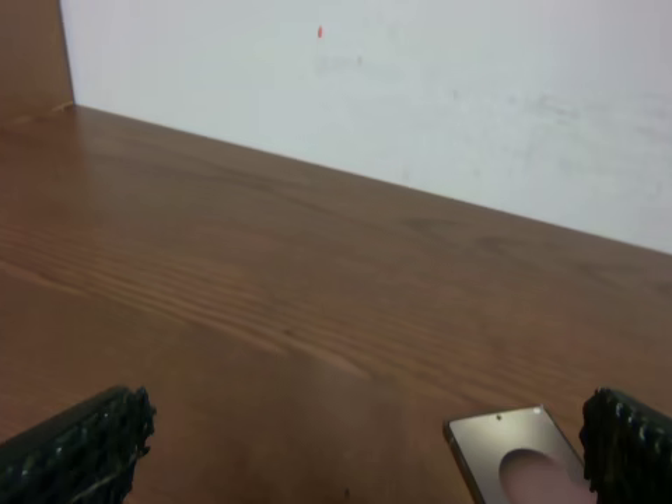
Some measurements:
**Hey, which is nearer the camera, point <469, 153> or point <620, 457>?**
Point <620, 457>.

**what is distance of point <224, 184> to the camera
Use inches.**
~21.2 inches.

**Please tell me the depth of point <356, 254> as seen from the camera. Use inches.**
~17.7 inches.

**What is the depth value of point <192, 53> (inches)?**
~23.5 inches.

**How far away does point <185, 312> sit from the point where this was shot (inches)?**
~13.7 inches.

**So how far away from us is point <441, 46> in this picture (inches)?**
~20.2 inches.

